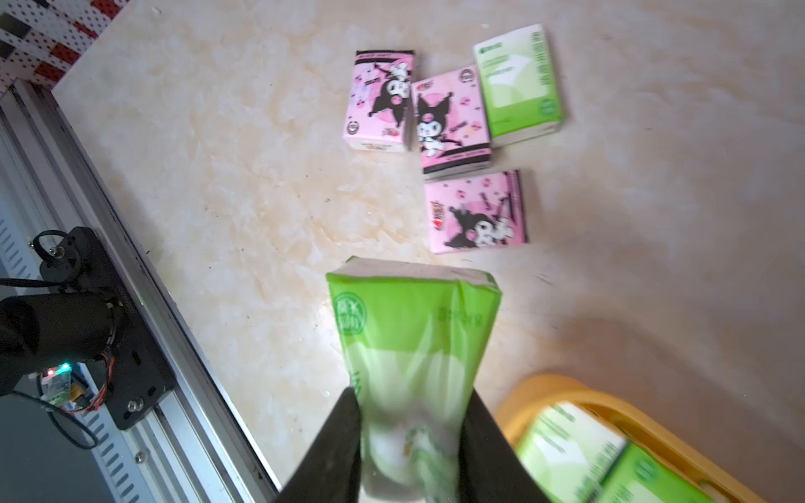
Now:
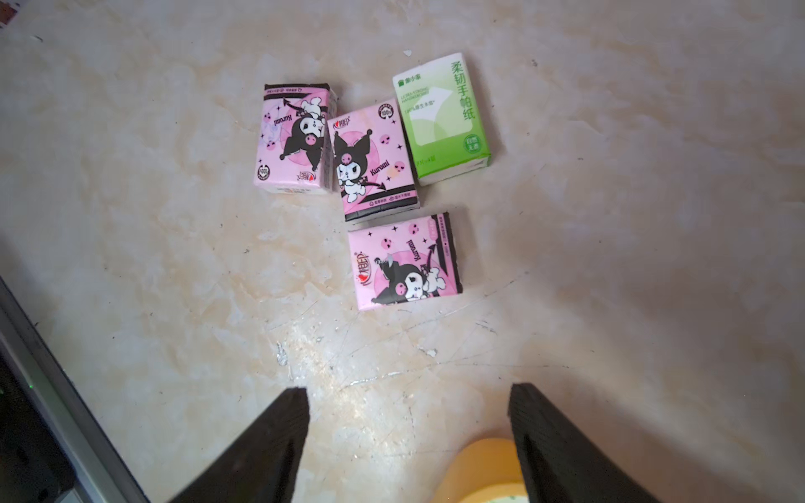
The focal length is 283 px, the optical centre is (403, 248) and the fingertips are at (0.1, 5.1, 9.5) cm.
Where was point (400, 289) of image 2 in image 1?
[471, 235]
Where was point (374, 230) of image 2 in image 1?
[449, 182]
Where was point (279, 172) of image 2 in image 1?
[366, 128]
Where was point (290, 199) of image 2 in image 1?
[369, 156]
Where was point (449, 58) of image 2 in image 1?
[530, 28]
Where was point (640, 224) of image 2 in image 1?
[707, 193]
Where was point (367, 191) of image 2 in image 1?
[445, 147]
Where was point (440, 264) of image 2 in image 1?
[509, 214]
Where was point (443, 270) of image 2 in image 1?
[512, 220]
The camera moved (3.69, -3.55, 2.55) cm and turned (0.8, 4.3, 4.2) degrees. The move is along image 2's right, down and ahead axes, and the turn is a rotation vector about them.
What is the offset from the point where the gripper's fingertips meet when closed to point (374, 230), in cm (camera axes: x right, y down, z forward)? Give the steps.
In image 1: (449, 182)
Lens distortion: small
Corrected for the turn = (449, 182) rotated by (-0.8, -4.3, -4.2) degrees = (423, 184)
Shift in x = 423 - 374 = 49 px
Pixels from centre = 423 - 403 = 20 px
Depth = (focal length * move right - pixels from centre * move ahead) / shift = (283 * 3.69 - 20 * 2.55) / 49 = (1044.27 - 51) / 49 = 993.27 / 49 = 20.3 cm
Right of the camera = (x - centre x) * depth / focal length = (374 - 403) * 20.3 / 283 = -2.1 cm
Down from the camera = (y - centre y) * depth / focal length = (230 - 248) * 20.3 / 283 = -1.3 cm
Offset = (right, down, depth) - fingertips = (-2.1, -1.3, 20.3) - (0.1, 5.1, 9.5) = (-2.2, -6.4, 10.8) cm
Between the fingers? no
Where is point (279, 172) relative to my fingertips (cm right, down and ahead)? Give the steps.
In image 1: (366, 128)
Lens distortion: small
Corrected for the turn = (366, 128) rotated by (-0.8, -4.3, -4.2) degrees = (336, 135)
Shift in x = 336 - 279 = 57 px
Pixels from centre = 336 - 403 = -67 px
Depth = (focal length * move right - pixels from centre * move ahead) / shift = (283 * 3.69 - (-67) * 2.55) / 57 = (1044.27 - (-170.85)) / 57 = 1215.12 / 57 = 21.3 cm
Right of the camera ≈ -9.4 cm
Down from the camera ≈ -5.3 cm
Offset = (right, down, depth) - fingertips = (-9.4, -5.3, 21.3) - (0.1, 5.1, 9.5) = (-9.5, -10.4, 11.8) cm
Between the fingers? no
